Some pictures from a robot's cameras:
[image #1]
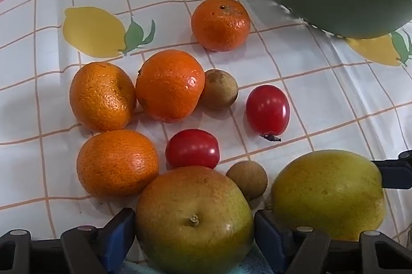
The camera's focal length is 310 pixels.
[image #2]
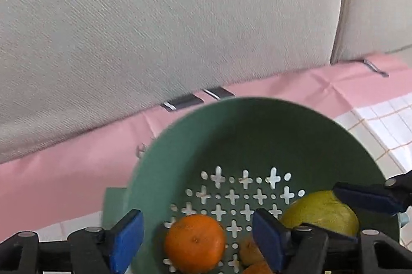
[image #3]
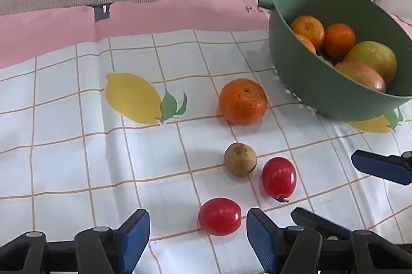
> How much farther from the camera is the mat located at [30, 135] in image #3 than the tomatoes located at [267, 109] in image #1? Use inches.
2.1
